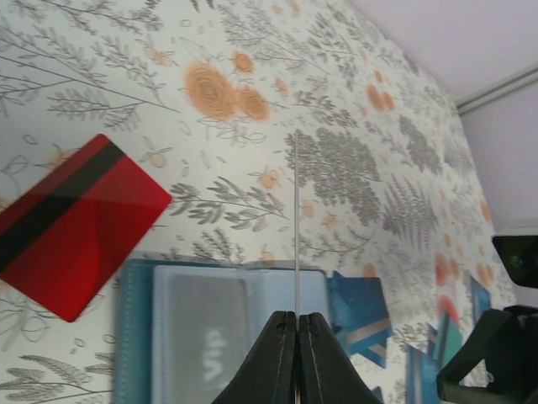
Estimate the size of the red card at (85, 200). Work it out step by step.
Physical size: about 8.3 cm
Opposite edges: (15, 286), (124, 154)
Size in pixels = sqrt((124 - 15)^2 + (286 - 154)^2) = 171 px
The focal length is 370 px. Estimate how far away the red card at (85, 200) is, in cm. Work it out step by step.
Distance from the camera = focal length * physical size / size in pixels = 370 * 8.3 / 171 = 18.0 cm
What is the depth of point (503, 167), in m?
0.762
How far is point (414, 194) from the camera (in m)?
0.475
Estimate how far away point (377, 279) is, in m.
0.347
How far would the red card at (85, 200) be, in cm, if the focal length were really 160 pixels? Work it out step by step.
Distance from the camera = focal length * physical size / size in pixels = 160 * 8.3 / 171 = 7.8 cm
